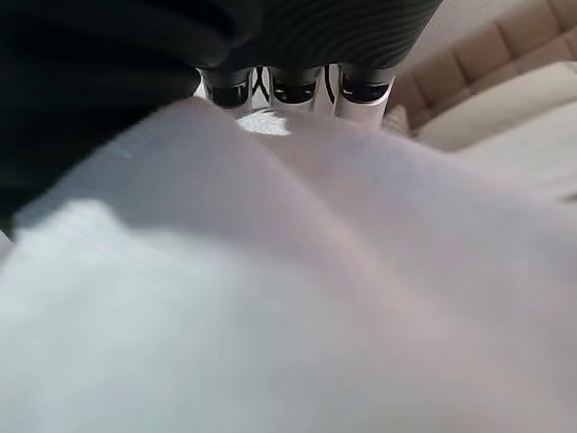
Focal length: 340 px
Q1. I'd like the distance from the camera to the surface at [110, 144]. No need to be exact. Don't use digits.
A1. sixty-four millimetres

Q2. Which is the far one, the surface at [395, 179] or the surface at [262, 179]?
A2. the surface at [395, 179]

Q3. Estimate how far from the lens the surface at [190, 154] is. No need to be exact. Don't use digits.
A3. sixty-nine millimetres

